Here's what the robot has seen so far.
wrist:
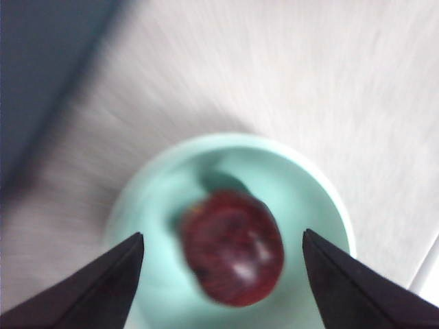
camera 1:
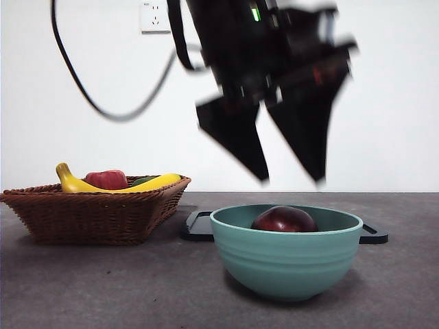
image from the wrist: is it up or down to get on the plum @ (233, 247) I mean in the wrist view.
Down.

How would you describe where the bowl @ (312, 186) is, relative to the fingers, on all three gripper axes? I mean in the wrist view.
Right by 44 mm, then up by 5 mm, then forward by 40 mm.

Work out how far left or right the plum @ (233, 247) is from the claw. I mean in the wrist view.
Right by 3 mm.

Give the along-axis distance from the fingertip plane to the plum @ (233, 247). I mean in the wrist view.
18 mm.

